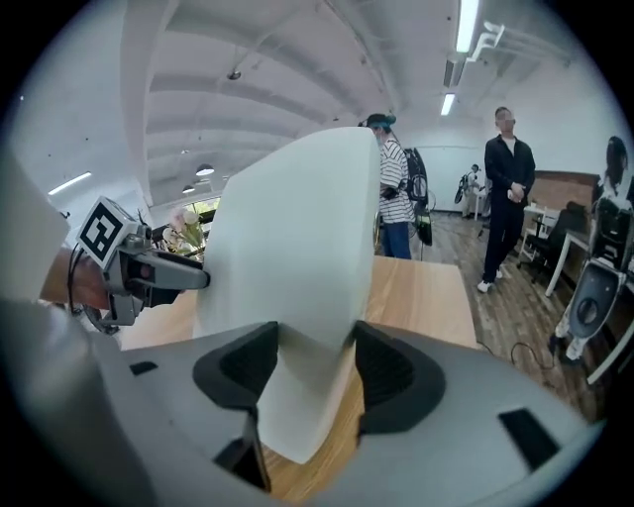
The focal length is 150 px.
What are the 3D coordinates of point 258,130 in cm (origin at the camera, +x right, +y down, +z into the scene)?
(-201.8, -412.5, 410.6)

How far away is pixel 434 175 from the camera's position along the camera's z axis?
3757mm

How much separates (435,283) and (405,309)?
13.7 centimetres

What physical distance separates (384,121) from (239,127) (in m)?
4.955

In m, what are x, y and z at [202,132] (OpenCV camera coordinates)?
(-3.394, -3.511, 3.060)

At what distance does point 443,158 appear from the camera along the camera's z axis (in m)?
3.360

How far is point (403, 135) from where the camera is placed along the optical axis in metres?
3.785

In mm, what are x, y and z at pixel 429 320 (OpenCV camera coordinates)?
(225, 141, 240)

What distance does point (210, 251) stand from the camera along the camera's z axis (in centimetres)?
16.8

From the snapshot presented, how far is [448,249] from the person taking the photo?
1.928m

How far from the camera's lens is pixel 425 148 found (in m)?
3.562

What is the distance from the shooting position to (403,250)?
1139 mm

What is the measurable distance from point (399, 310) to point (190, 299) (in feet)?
2.053

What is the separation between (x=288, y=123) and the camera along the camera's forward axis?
4213 mm

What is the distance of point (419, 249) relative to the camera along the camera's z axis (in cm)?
207.0

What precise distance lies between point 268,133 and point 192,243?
6036 mm
